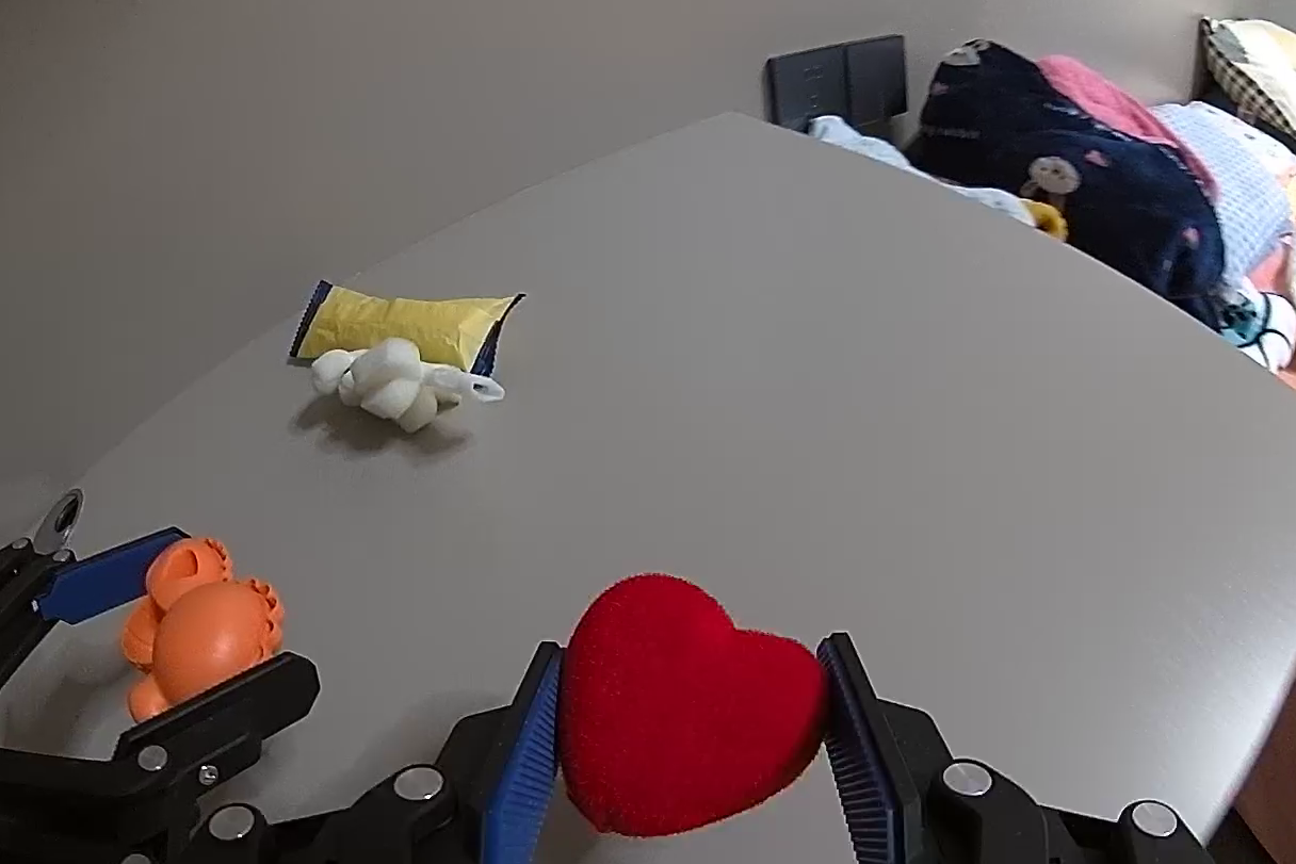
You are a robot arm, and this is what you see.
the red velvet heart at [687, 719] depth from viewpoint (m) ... 0.097
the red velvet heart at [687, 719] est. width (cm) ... 4.3
